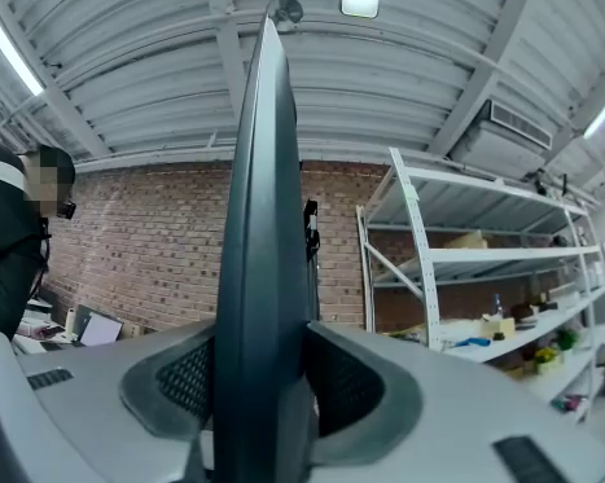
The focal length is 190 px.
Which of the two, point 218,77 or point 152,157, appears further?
point 152,157

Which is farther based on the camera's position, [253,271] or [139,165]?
[139,165]

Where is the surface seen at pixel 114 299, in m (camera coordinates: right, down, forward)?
(-1.430, 0.490, 1.077)

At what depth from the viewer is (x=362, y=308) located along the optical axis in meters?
1.262

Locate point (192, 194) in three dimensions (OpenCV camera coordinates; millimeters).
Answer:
(-946, -402, 1486)

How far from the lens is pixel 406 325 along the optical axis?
1226 mm

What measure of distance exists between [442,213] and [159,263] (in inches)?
82.33

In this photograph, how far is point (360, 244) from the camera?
4.499 feet

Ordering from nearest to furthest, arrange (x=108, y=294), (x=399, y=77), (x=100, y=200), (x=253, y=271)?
(x=253, y=271), (x=108, y=294), (x=399, y=77), (x=100, y=200)

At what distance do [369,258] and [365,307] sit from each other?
1.072 feet

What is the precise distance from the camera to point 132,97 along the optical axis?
114.8cm

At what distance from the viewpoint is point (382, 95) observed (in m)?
1.409

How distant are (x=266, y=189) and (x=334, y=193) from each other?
156.5cm

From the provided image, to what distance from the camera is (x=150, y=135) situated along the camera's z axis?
1.606m

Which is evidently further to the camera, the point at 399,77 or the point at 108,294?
the point at 399,77

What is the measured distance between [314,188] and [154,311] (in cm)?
155.4

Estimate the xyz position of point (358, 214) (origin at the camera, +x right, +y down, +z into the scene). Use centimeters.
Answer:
(42.1, -20.0, 146.0)

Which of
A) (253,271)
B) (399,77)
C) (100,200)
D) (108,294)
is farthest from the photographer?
(100,200)

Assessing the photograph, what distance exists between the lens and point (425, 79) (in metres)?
1.227

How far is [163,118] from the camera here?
145.4 cm

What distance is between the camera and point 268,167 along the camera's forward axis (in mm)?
94

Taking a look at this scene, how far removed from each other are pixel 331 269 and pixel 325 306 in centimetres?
24.6

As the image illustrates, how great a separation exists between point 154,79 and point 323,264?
2109mm
